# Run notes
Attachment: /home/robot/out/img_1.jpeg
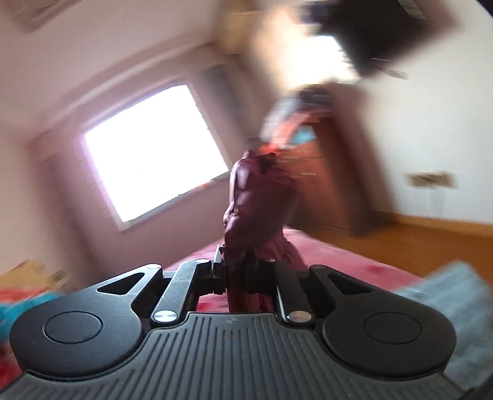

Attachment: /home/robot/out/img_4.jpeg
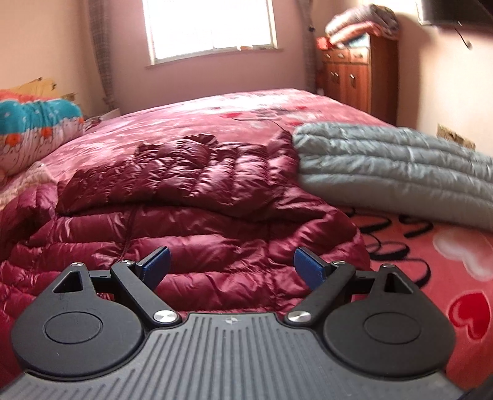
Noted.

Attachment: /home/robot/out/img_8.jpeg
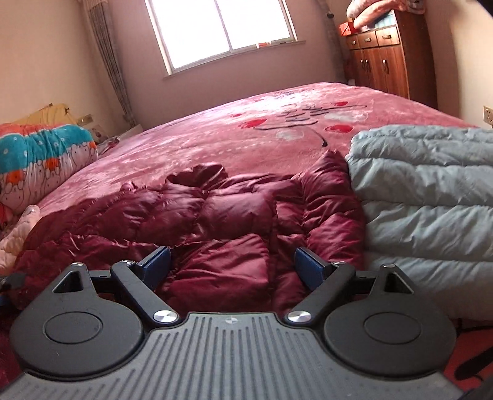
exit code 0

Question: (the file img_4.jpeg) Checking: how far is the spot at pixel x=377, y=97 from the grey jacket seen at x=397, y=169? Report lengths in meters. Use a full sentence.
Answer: Measured point to point, the spot at pixel x=377, y=97 and the grey jacket seen at x=397, y=169 are 1.49 metres apart.

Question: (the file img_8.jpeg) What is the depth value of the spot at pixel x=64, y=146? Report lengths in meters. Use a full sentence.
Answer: From where the picture was taken, the spot at pixel x=64, y=146 is about 0.82 metres away.

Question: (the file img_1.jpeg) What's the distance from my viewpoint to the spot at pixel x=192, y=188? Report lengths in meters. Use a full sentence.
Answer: Along the camera's viewing axis, the spot at pixel x=192, y=188 is 2.52 metres out.

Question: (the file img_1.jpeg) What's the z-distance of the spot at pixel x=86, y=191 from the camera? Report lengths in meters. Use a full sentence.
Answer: Judging by eye, the spot at pixel x=86, y=191 is 2.23 metres from the camera.

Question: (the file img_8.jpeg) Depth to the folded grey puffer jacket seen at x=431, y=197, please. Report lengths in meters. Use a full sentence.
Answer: The folded grey puffer jacket seen at x=431, y=197 lies at roughly 0.15 metres from the camera.

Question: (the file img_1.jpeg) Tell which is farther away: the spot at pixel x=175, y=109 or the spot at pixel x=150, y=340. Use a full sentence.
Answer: Between the spot at pixel x=175, y=109 and the spot at pixel x=150, y=340, the greater distance from the camera belongs to the spot at pixel x=175, y=109.

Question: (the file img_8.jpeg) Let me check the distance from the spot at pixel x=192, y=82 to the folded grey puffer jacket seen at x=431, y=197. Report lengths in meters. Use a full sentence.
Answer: The distance from the spot at pixel x=192, y=82 to the folded grey puffer jacket seen at x=431, y=197 is 2.31 metres.

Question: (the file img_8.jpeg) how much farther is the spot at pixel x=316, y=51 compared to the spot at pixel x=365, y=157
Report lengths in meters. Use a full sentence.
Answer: The extra depth of the spot at pixel x=316, y=51 over the spot at pixel x=365, y=157 is 1.61 metres.

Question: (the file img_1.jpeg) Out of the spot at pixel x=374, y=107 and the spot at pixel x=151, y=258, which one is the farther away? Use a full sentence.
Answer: Of the spot at pixel x=374, y=107 and the spot at pixel x=151, y=258, the one farther from the camera is the spot at pixel x=151, y=258.

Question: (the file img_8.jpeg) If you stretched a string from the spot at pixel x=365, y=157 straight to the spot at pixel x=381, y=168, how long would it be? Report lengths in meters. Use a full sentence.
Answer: The spot at pixel x=365, y=157 and the spot at pixel x=381, y=168 sit about 0.03 metres from each other.

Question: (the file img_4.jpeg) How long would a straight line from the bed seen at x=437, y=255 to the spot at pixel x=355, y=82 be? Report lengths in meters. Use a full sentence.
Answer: The direct distance between the bed seen at x=437, y=255 and the spot at pixel x=355, y=82 works out to 1.72 metres.

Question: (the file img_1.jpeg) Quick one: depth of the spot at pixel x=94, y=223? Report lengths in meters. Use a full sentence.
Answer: From where the picture was taken, the spot at pixel x=94, y=223 is about 2.28 metres away.

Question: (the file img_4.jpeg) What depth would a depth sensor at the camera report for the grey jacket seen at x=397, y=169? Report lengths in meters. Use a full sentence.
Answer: Seen from the camera, the grey jacket seen at x=397, y=169 lies at a depth of 0.30 metres.

